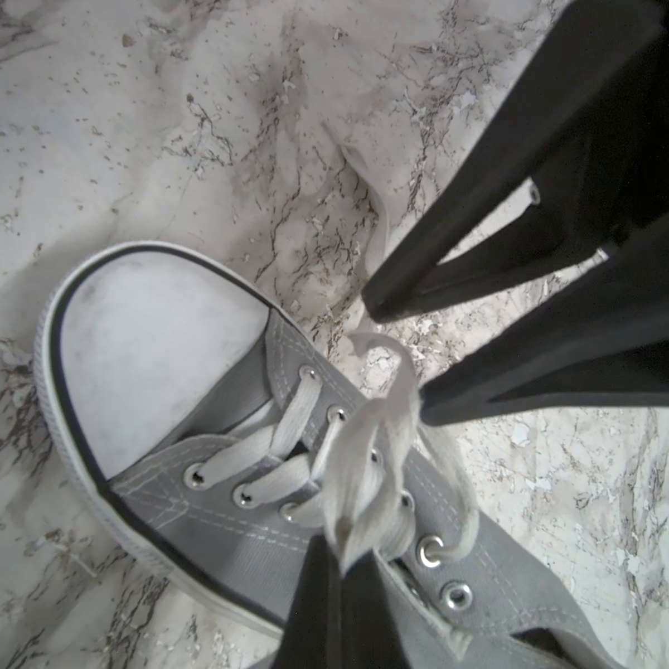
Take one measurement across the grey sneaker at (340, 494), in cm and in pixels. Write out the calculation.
True size: about 19.1 cm
Edges: (35, 352), (575, 603)
Apparent size = sqrt((575 - 35)^2 + (603 - 352)^2) = 595 px
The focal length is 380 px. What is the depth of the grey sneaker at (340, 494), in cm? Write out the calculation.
Distance from the camera = focal length * true size / apparent size = 380 * 19.1 / 595 = 12.2 cm
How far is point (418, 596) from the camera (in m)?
0.117
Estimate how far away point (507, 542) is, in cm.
13.2
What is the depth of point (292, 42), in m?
0.222
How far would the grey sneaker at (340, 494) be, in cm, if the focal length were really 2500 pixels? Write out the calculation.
Distance from the camera = focal length * true size / apparent size = 2500 * 19.1 / 595 = 80.3 cm
